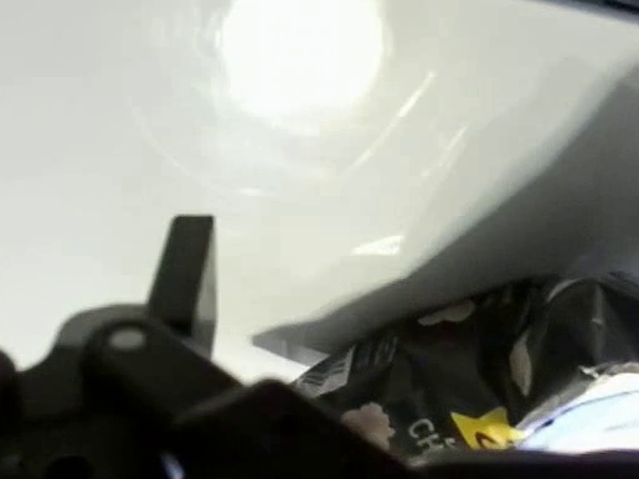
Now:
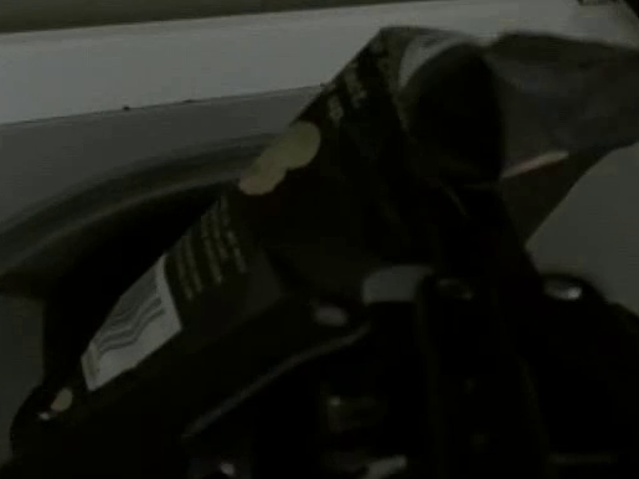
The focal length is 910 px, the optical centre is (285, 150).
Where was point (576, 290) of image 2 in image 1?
on the gripper
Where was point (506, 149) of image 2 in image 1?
moved
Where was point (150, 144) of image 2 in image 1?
out of view
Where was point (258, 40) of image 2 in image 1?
out of view
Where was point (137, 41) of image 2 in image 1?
out of view
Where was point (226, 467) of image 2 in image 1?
on the gripper
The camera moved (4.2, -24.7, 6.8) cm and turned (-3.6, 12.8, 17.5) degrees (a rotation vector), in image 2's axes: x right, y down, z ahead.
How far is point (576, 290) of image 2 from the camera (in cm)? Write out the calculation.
In image 1: it moves with the camera, so can't triangulate
Estimated depth ≈ 12.7 cm
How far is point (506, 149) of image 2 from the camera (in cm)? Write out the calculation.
In image 1: it moved, so can't triangulate
Estimated depth ≈ 15.1 cm
